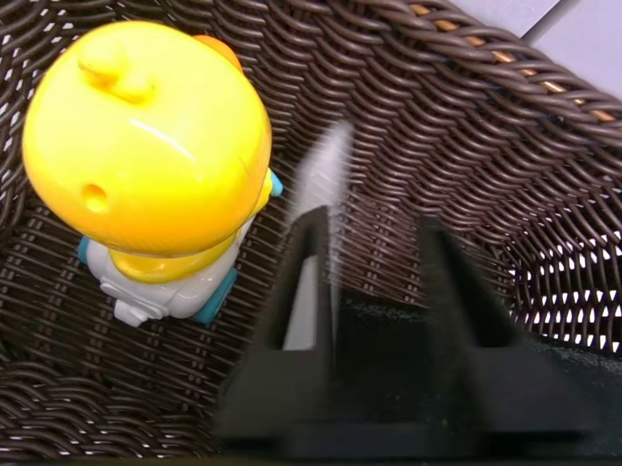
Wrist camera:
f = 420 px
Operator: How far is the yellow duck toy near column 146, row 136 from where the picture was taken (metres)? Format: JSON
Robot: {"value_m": 0.078}
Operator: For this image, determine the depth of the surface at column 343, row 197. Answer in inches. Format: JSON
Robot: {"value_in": 8.4}
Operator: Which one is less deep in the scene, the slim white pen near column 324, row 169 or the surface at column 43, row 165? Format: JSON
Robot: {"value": "surface at column 43, row 165"}
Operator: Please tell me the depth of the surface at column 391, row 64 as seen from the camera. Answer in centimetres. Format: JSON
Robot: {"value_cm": 14.4}
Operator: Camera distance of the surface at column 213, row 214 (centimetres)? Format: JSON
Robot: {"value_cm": 8.8}
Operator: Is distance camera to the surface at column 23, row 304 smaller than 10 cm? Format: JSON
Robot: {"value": false}
